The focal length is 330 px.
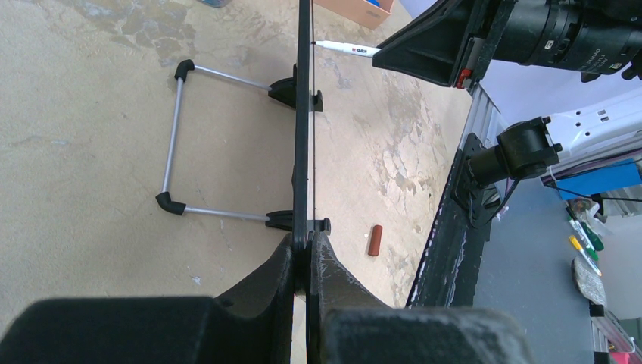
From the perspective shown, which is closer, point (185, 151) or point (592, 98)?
point (185, 151)

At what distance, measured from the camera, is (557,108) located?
29.37 inches

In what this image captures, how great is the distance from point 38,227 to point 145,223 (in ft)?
0.218

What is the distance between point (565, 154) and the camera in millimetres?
483

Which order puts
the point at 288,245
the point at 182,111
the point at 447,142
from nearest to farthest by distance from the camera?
the point at 288,245 < the point at 182,111 < the point at 447,142

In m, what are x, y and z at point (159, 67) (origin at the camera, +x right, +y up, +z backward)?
(-0.164, 0.115, -0.317)

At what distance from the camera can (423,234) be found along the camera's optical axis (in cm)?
48.2

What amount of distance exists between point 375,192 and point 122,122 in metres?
0.305

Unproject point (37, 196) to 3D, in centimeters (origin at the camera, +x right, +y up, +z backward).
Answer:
(-20.6, -0.8, -22.9)

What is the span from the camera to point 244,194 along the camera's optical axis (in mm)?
326

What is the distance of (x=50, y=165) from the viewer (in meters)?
0.239

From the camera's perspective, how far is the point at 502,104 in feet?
2.632

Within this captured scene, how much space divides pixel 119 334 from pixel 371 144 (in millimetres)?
460

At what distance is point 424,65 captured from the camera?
1.026 feet

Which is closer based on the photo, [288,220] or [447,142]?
[288,220]

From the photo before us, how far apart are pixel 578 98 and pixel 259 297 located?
0.883 metres

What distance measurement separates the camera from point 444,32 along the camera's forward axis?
0.283m

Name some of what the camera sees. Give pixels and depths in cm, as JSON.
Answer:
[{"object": "red-brown marker cap", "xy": [374, 240], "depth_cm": 41.0}]
